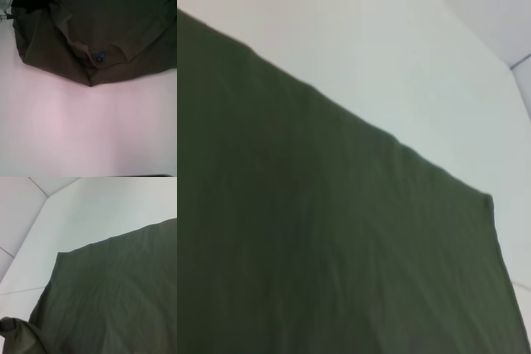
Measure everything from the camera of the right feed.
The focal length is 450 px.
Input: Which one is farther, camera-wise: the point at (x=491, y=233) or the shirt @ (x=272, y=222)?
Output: The point at (x=491, y=233).
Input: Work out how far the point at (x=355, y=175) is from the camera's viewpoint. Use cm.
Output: 41.4 centimetres.
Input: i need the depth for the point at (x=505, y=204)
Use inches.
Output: 25.5 inches.
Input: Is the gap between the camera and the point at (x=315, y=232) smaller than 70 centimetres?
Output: Yes.
